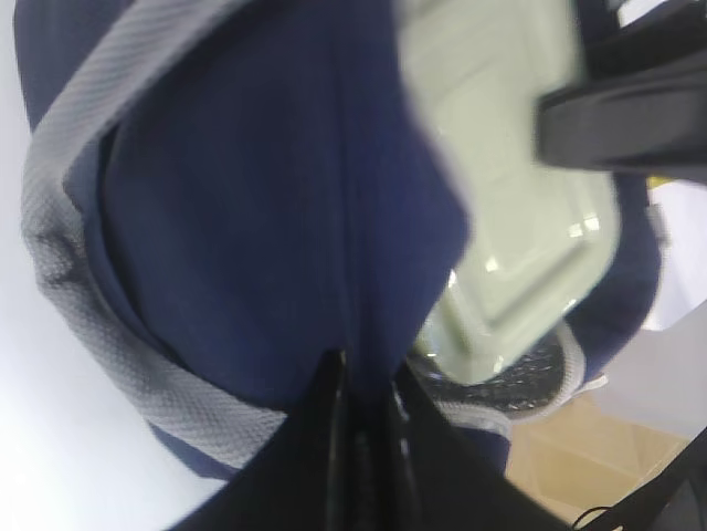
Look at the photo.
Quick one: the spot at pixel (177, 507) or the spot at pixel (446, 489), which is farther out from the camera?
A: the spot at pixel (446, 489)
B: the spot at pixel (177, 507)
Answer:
B: the spot at pixel (177, 507)
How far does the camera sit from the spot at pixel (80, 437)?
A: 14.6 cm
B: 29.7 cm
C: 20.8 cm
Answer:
B: 29.7 cm
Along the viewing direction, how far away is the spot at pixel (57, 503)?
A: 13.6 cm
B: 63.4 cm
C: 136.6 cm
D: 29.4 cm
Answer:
D: 29.4 cm
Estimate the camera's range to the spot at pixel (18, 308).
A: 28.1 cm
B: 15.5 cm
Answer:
A: 28.1 cm
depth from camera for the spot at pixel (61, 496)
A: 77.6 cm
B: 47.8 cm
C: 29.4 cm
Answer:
C: 29.4 cm
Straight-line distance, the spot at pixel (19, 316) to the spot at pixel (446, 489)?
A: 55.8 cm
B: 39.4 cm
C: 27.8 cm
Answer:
C: 27.8 cm
